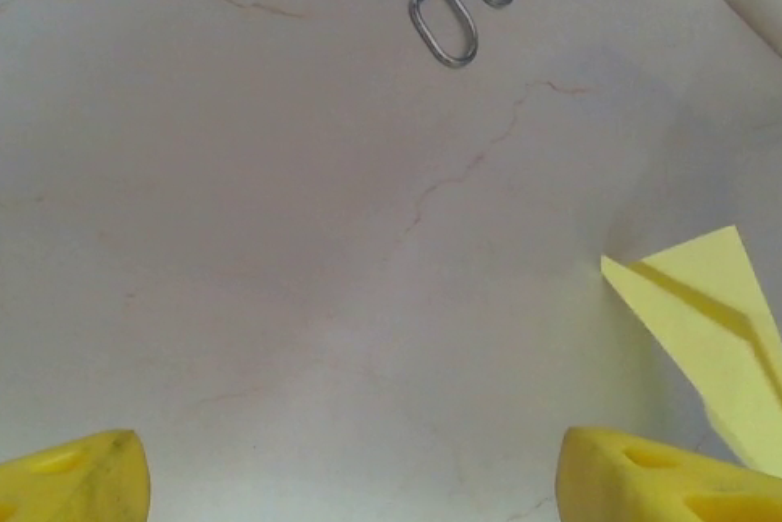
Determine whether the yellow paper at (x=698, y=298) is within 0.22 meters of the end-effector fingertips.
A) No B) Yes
A
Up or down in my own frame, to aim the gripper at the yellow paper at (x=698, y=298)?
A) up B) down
B
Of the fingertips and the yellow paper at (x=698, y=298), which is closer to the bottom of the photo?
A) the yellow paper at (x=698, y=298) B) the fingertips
B
